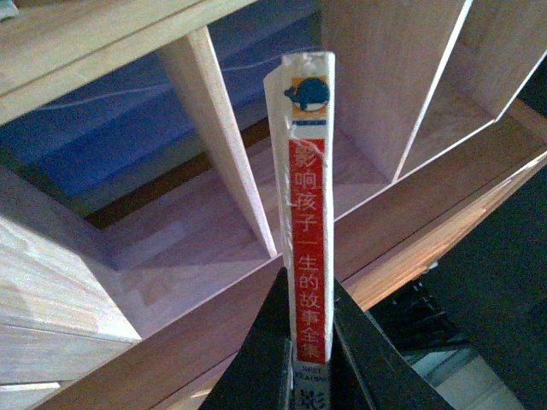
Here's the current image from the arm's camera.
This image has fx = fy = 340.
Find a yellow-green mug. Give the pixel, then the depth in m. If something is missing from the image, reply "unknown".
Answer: unknown
distance from camera to the surface at (299, 56) in m?
Answer: 0.064 m.
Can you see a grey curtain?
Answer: No.
What is the distance between the camera and the surface at (320, 307) in m?
Answer: 0.070 m.
Point to a thin paperback, then give the depth in m. If something is missing from the image, reply "unknown".
Answer: (308, 213), 0.068 m
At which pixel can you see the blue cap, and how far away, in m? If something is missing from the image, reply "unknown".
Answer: unknown
